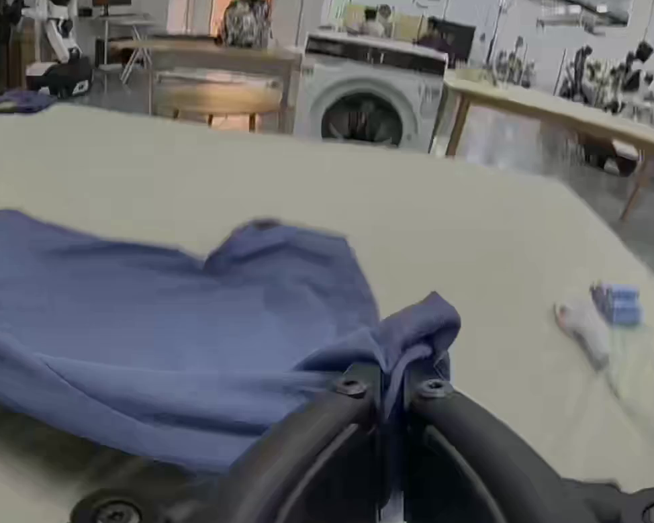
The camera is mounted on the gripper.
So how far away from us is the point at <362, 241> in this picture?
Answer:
I'd say 63 centimeters.
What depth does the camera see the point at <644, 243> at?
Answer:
The depth is 199 centimeters.
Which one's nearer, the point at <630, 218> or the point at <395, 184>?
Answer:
The point at <395, 184> is closer to the camera.
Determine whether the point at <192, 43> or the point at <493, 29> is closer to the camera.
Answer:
The point at <192, 43>, it seems.
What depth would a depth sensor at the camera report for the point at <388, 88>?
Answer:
Looks like 140 centimeters.
